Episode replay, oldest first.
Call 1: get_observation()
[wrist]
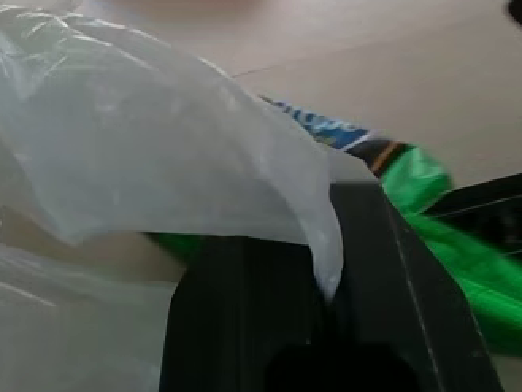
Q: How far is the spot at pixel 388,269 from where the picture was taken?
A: 6.7 cm
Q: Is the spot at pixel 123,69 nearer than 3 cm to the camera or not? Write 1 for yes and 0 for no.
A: 0
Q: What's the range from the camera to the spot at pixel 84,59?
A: 8.3 cm
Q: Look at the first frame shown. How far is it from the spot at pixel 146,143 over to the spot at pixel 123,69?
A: 1.2 cm
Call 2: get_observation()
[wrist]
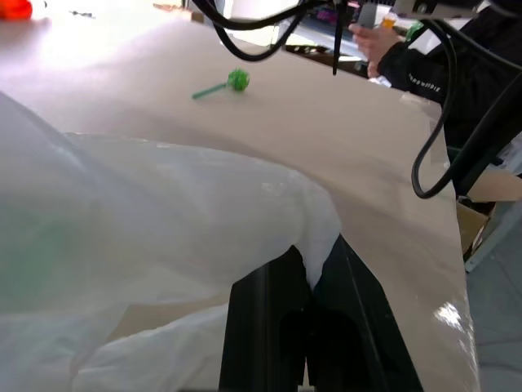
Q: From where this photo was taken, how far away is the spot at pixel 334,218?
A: 7.4 cm
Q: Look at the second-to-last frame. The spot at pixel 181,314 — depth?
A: 6.6 cm
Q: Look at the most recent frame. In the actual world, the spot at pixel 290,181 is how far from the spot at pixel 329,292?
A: 3.5 cm
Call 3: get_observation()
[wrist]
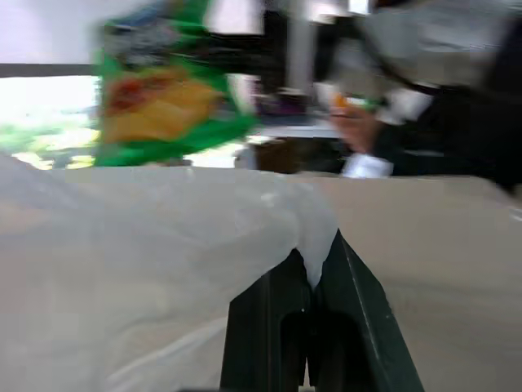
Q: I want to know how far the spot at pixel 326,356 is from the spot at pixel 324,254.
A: 2.1 cm
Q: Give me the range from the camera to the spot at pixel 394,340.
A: 5.9 cm
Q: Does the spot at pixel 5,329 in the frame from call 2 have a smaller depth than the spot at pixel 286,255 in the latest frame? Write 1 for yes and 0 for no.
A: 0
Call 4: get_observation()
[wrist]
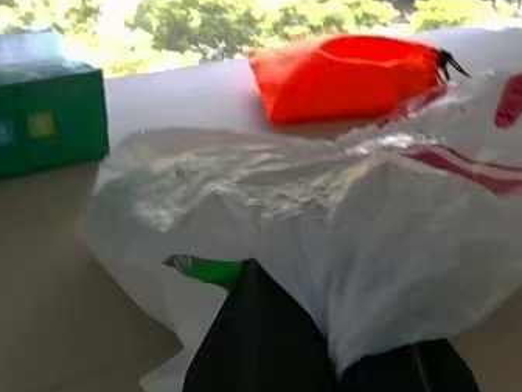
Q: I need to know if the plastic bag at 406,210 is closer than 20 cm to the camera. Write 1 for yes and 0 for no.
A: 1
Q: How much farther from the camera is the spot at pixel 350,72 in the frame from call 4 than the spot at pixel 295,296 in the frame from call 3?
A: 43.0 cm
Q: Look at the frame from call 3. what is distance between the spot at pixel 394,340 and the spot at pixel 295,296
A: 2.0 cm
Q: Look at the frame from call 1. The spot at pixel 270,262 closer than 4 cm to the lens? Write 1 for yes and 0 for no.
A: 0
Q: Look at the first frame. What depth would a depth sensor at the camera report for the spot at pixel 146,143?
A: 7.5 cm
